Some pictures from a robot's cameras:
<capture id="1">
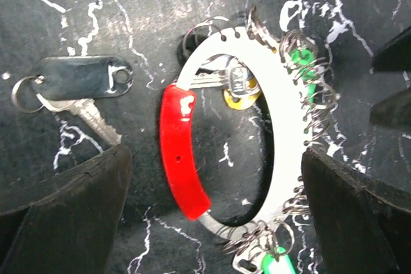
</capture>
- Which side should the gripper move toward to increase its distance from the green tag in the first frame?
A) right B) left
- B
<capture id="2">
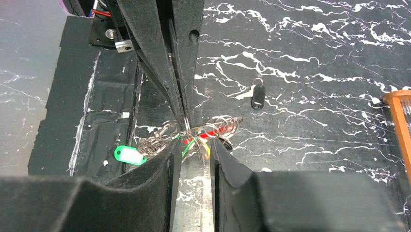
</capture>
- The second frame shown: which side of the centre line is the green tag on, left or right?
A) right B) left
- B
